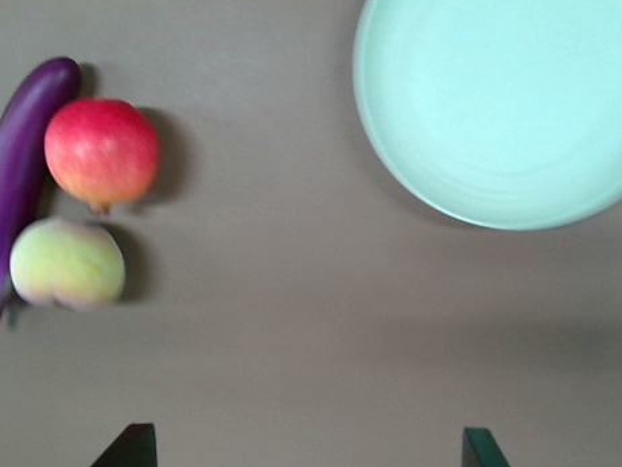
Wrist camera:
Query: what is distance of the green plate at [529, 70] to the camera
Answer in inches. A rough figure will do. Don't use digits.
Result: fourteen inches
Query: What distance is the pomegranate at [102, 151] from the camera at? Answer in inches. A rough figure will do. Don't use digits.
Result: fifteen inches
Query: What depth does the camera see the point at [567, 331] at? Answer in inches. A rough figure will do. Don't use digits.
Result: fifteen inches
